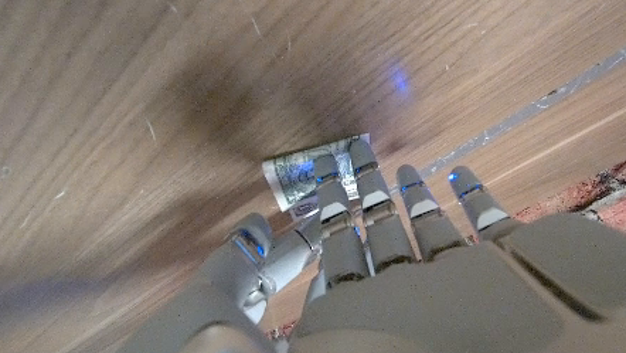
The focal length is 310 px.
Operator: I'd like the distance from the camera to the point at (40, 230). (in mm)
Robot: 184
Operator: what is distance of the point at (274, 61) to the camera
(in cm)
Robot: 13.5
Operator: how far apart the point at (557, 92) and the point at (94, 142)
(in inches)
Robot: 10.7
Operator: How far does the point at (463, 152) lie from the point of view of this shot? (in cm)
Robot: 23.9
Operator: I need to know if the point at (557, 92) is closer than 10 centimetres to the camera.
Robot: no
